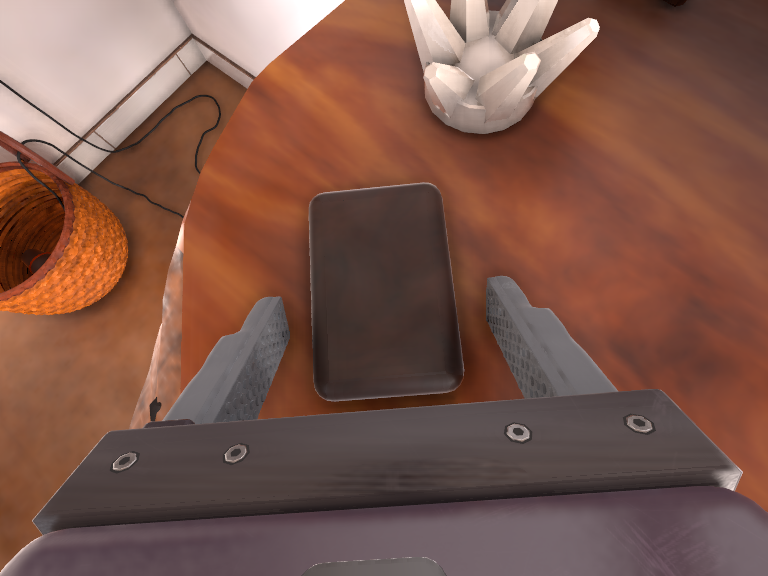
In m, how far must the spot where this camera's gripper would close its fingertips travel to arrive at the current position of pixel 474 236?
0.060

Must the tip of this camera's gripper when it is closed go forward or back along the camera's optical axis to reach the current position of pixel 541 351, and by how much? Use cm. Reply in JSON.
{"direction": "back", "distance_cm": 5.5}

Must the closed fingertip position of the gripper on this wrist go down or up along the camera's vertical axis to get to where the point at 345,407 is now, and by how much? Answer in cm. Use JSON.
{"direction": "down", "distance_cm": 4.5}

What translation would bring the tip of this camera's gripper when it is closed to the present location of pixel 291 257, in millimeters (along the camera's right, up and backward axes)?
(-46, 23, -27)

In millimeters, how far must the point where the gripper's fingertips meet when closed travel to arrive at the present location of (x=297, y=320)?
46

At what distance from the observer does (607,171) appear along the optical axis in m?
0.192

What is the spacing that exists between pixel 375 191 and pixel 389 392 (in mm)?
83

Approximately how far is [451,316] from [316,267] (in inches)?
2.29

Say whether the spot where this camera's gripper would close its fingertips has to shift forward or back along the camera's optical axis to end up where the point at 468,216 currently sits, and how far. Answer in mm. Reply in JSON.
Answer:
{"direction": "forward", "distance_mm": 27}

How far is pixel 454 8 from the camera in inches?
7.36

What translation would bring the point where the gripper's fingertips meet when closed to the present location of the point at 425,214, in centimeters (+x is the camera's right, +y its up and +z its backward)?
(1.7, 3.9, 0.4)

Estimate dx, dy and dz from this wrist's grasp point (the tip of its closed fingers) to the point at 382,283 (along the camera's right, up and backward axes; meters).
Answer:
(-0.001, 0.010, 0.010)

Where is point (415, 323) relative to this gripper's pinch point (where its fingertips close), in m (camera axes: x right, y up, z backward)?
(0.012, -0.005, 0.015)

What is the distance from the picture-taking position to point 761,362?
0.165m

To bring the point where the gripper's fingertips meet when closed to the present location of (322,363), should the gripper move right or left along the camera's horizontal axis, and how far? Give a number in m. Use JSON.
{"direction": "left", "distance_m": 0.024}

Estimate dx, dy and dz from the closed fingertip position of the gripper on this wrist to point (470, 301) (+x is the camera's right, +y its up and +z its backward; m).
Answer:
(0.040, 0.002, -0.016)

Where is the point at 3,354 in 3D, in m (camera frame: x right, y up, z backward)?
(-1.022, -0.179, -1.032)

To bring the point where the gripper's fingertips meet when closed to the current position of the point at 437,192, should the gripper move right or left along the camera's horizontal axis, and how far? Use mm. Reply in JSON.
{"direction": "right", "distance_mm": 22}

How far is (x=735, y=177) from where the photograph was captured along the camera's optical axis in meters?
0.187

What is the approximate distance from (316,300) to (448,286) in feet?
0.175
